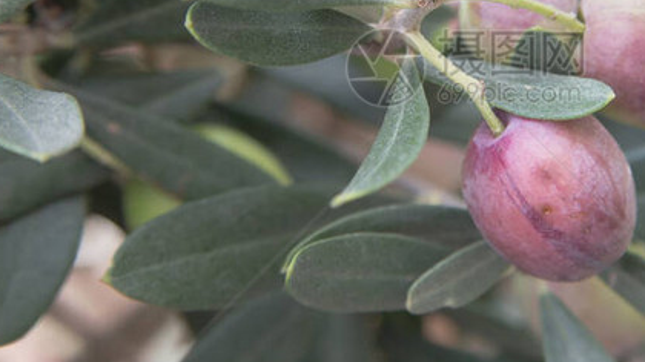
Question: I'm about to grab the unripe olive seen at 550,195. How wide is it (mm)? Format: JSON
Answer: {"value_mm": 17}

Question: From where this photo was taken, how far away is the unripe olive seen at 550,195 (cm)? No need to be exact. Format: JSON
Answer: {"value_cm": 16}

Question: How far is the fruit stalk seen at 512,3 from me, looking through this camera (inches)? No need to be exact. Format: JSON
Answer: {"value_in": 6}

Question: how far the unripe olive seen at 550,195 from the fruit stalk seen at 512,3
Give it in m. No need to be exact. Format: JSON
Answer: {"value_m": 0.02}

